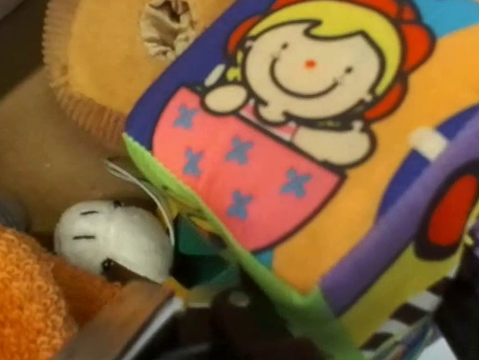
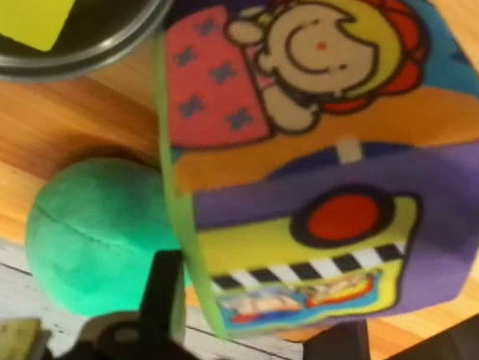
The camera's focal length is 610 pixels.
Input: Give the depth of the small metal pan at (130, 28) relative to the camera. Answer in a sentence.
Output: In this image, the depth of the small metal pan at (130, 28) is roughly 17.7 centimeters.
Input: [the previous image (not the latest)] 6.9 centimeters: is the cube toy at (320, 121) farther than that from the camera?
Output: Yes.
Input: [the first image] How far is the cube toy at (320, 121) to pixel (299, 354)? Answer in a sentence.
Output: The estimated distance from pixel (299, 354) to the cube toy at (320, 121) is 4.3 centimeters.
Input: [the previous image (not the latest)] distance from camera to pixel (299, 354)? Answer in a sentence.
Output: Pixel (299, 354) has a depth from the camera of 10.3 centimeters.
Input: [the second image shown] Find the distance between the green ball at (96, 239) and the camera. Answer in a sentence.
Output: From the lens, the green ball at (96, 239) is about 20.6 centimeters away.
